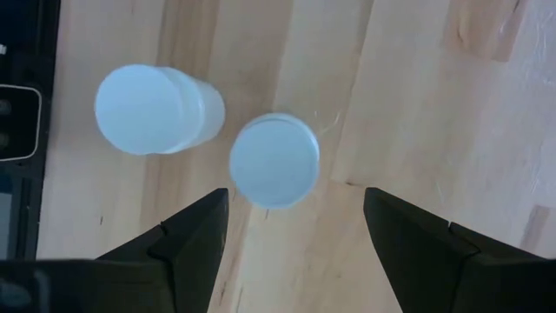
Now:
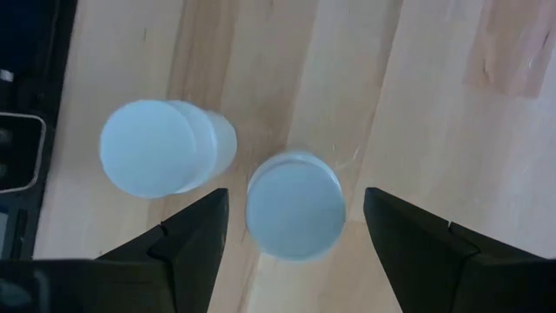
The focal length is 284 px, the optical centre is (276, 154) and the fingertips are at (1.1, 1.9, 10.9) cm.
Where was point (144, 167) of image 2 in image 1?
[137, 127]
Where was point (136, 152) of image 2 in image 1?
[130, 113]
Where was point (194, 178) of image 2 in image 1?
[183, 137]
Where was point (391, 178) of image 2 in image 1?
[370, 142]
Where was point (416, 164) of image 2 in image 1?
[393, 128]
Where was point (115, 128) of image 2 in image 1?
[108, 90]
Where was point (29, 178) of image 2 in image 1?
[31, 148]
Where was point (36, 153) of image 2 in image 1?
[36, 123]
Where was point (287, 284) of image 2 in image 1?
[276, 239]
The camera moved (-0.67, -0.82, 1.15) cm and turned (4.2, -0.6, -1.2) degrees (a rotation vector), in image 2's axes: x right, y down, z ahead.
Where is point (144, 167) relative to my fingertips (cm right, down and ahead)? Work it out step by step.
Match in image 1: (137, 127)
Lens distortion: small
Without the rotation = (137, 127) rotated by (-4.2, 0.6, 1.2) degrees = (142, 145)
Disparity in y = 145 − 167 = -22 px
Pixels from centre = 145 − 154 = -9 px
Depth = (focal length × move down − pixels from centre × move ahead) ÷ disparity = (284 × (-0.82) − (-9) × 1.15) ÷ (-22) = (-232.88 − (-10.35)) ÷ (-22) = -222.53 ÷ (-22) = 10.1 cm
Right of the camera = (x − centre x) × depth ÷ focal length = (144 − 276) × 10.1 ÷ 284 = -4.7 cm
Down from the camera = (y − centre y) × depth ÷ focal length = (167 − 154) × 10.1 ÷ 284 = 0.5 cm
From the fingertips = (right, down, depth) − fingertips = (-4.7, 0.5, 10.1) − (1.1, 1.9, 10.9) = (-5.8, -1.4, -0.8) cm
Between the fingers? no
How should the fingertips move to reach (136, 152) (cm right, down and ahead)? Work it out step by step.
Match in image 1: (130, 113)
Lens distortion: small
Without the rotation = (130, 113) rotated by (-4.2, 0.6, 1.2) degrees = (136, 131)
Disparity in y = 131 − 152 = -21 px
Pixels from centre = 131 − 154 = -23 px
Depth = (focal length × move down − pixels from centre × move ahead) ÷ disparity = (284 × (-0.82) − (-23) × 1.15) ÷ (-21) = (-232.88 − (-26.45)) ÷ (-21) = -206.43 ÷ (-21) = 9.8 cm
Right of the camera = (x − centre x) × depth ÷ focal length = (136 − 276) × 9.8 ÷ 284 = -4.8 cm
Down from the camera = (y − centre y) × depth ÷ focal length = (152 − 154) × 9.8 ÷ 284 = -0.1 cm
From the fingertips = (right, down, depth) − fingertips = (-4.8, -0.1, 9.8) − (1.1, 1.9, 10.9) = (-5.9, -2.0, -1.1) cm
Between the fingers? no
